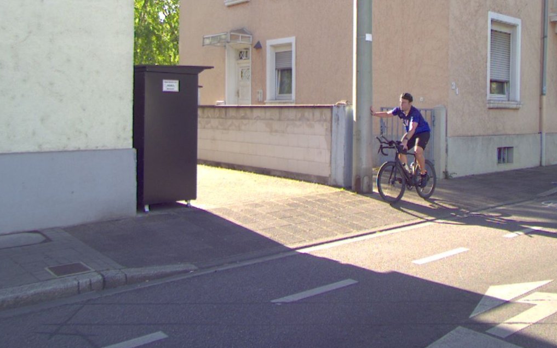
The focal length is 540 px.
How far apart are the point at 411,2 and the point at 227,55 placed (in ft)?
24.6

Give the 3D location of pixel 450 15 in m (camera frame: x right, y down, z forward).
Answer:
(3.83, -3.41, 11.90)

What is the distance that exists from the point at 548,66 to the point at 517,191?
5.88 meters

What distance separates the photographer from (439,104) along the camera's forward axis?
12015mm

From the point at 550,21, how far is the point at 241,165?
32.2ft

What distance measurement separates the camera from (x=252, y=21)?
674 inches

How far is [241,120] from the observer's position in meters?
12.2

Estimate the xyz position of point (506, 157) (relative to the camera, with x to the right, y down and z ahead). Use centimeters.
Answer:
(586, -42, 1415)

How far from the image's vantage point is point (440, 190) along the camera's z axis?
1035 cm

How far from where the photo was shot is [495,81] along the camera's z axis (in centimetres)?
1417

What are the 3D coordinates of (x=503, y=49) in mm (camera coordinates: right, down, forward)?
(5803, -3073, 13860)

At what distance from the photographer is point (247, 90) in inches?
714

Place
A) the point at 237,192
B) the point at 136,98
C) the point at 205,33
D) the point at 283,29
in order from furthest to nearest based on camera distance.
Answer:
the point at 205,33, the point at 283,29, the point at 237,192, the point at 136,98

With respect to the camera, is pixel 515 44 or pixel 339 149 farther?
pixel 515 44

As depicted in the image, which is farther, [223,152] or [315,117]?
[223,152]

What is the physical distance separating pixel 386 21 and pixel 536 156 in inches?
221

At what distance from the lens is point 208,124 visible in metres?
13.3

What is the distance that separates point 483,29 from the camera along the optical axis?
505 inches

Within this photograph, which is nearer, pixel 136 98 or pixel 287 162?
pixel 136 98

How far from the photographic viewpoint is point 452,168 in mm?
12250

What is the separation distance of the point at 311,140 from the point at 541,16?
8.53 metres

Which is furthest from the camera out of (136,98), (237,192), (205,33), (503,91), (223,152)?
(205,33)

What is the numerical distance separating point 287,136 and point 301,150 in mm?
503
